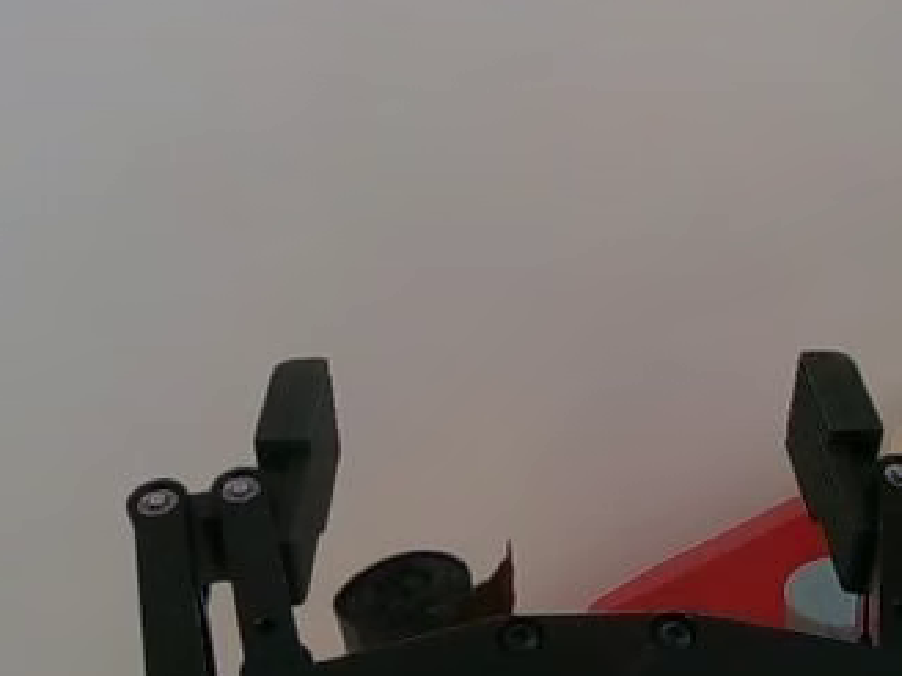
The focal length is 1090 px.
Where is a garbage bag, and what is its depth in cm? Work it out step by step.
Pixel: (408, 594)
Opposite edges: (335, 614), (513, 567)
Apparent size = √((513 - 335)² + (614 - 567)²) = 184 px
Real size ≈ 6.1 cm
Distance = focal length × real size / apparent size = 1090 × 6.1 / 184 = 36.1 cm
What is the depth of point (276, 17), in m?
0.459
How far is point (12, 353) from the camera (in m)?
0.428
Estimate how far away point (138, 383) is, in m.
0.453
